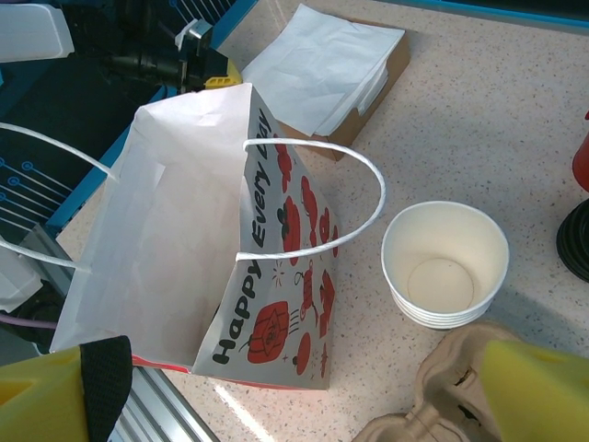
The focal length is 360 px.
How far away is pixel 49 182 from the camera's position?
710mm

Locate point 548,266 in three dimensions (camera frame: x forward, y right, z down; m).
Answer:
(0.386, 0.274, 0.045)

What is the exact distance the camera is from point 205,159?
0.37 metres

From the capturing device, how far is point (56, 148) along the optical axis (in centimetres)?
69.2

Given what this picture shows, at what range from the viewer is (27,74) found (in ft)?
1.99

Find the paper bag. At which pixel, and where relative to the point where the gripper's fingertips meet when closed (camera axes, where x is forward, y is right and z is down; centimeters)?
(184, 229), offset (27.4, -11.5, -2.9)

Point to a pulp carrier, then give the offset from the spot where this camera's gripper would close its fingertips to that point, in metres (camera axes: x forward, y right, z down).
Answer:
[433,414], offset (0.206, 0.113, 0.124)

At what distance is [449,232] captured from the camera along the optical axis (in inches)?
12.10

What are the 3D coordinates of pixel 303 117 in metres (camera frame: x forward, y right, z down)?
(0.512, 0.010, -0.152)

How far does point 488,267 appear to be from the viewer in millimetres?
289

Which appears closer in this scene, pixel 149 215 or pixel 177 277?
pixel 149 215

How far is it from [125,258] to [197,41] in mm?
408

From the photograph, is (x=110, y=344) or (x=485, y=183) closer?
(x=110, y=344)

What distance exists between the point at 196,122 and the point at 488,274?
277 mm

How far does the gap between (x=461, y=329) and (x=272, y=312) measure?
17.2 centimetres

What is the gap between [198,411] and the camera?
0.45m

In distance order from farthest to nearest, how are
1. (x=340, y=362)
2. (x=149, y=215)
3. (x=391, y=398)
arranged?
(x=340, y=362) > (x=391, y=398) > (x=149, y=215)

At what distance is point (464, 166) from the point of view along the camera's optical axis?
465 millimetres

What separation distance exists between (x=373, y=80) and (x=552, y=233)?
0.30 metres
